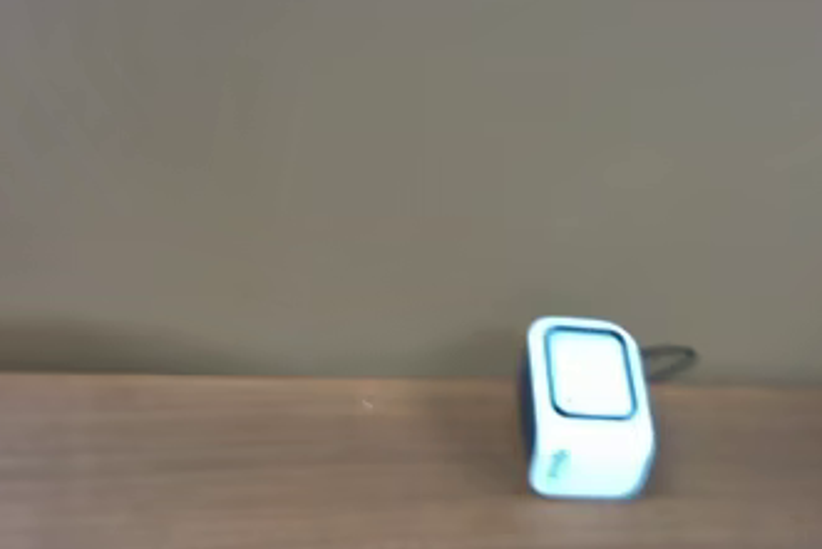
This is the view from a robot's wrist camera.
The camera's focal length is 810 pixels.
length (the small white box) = 5.5 inches
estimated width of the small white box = 3.8 inches
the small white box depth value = 24.1 inches
